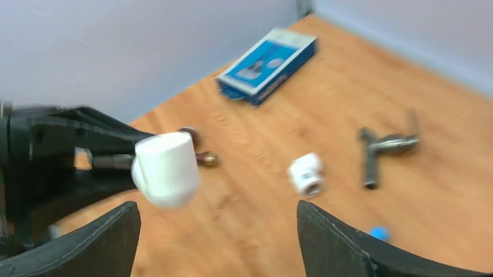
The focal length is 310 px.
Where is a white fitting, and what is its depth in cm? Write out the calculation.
Pixel: (164, 166)
Endpoints: (157, 136), (172, 207)
Size in pixels = √((172 − 157)² + (207 − 136)²) = 73 px
Actual size ≈ 4.3 cm
Distance from the camera = focal length × actual size ÷ size in pixels = 310 × 4.3 ÷ 73 = 18.3 cm
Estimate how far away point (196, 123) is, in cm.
63.3
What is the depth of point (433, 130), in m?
0.46
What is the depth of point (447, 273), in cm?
6.3
